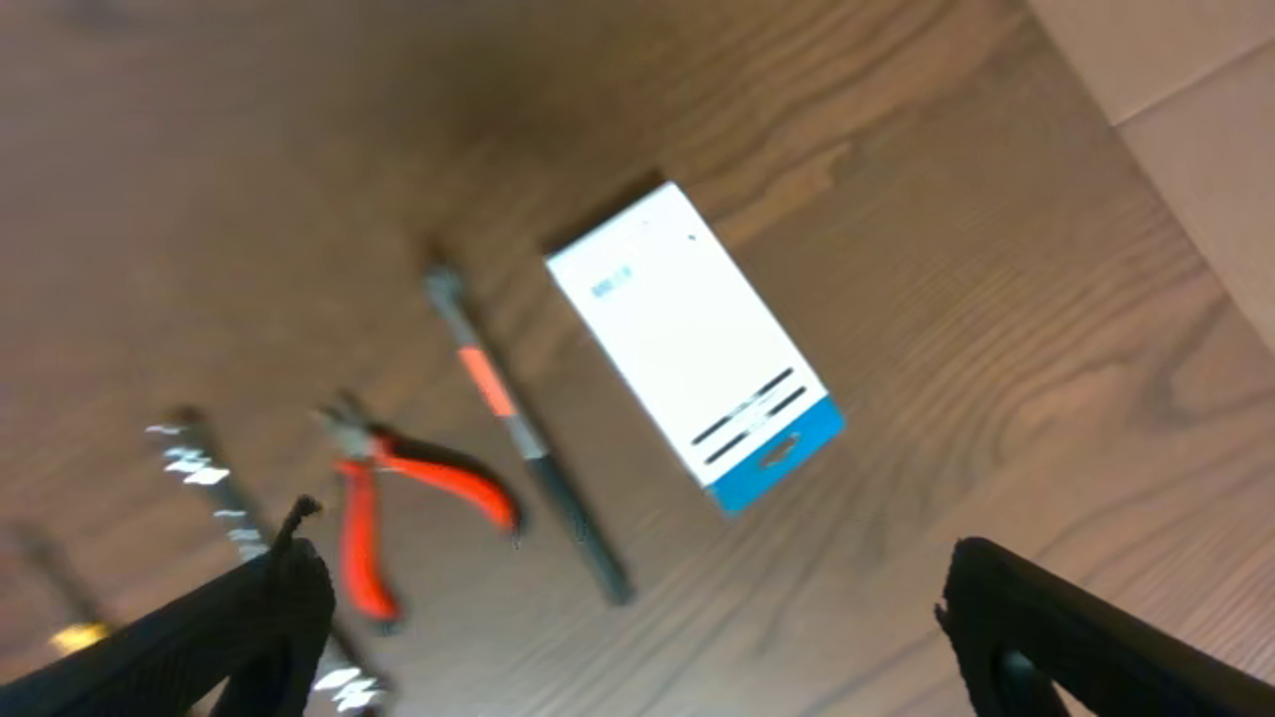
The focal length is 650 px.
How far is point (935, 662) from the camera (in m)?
0.332
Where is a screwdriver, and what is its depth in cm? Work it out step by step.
Location: (445, 289)
Edges: (430, 267), (620, 604)
Apparent span = √((620 − 430)² + (604 − 267)²) = 387 px
Physical span ≈ 19.0 cm
Distance = focal length × physical span ÷ apparent span = 650 × 19.0 ÷ 387 = 31.9 cm
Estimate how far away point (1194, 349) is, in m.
0.374
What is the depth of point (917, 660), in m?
0.331
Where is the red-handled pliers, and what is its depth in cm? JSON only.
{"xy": [365, 441], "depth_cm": 30.8}
